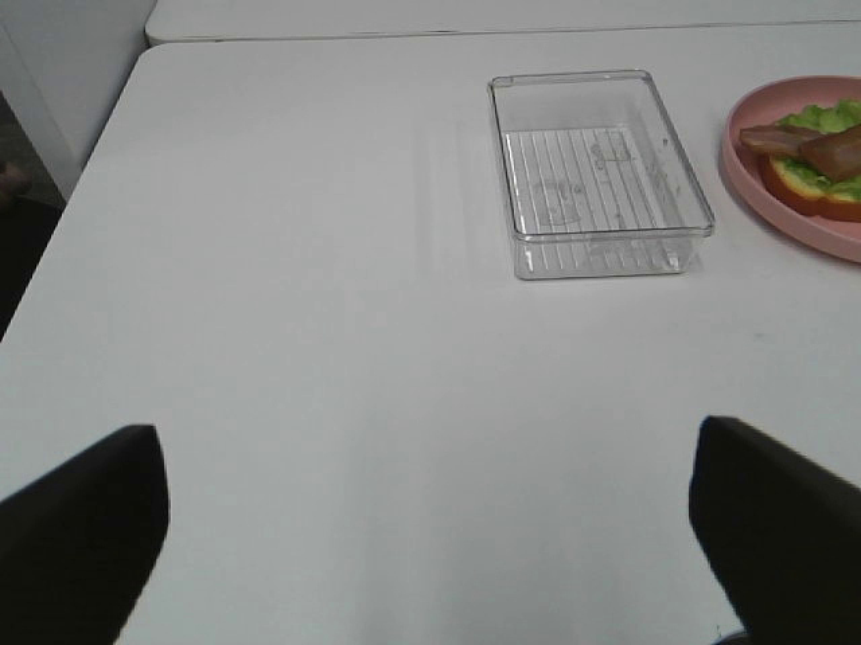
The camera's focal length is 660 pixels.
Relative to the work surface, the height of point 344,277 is 0 inches.
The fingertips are 10 inches off the work surface.
